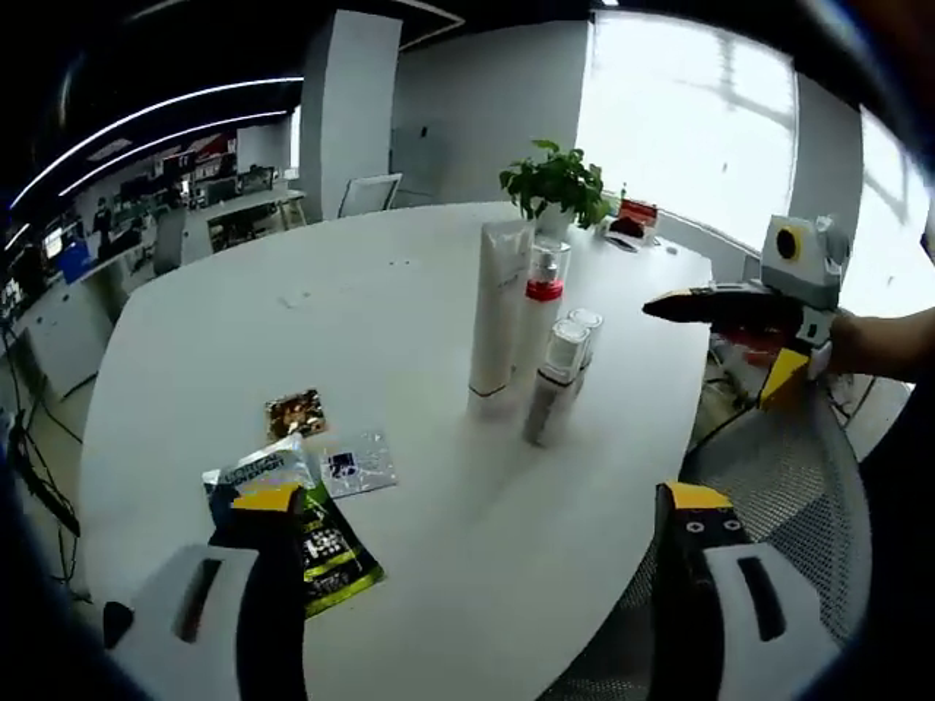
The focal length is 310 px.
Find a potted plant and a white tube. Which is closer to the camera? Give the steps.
Potted plant: pixel (557, 190), depth ≈ 88.0 cm
White tube: pixel (504, 240), depth ≈ 20.9 cm
Depths: 20.9 < 88.0
Answer: white tube
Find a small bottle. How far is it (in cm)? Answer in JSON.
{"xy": [552, 395], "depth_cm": 24.2}
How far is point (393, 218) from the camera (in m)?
1.01
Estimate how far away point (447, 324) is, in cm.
44.8
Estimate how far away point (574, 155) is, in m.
0.94
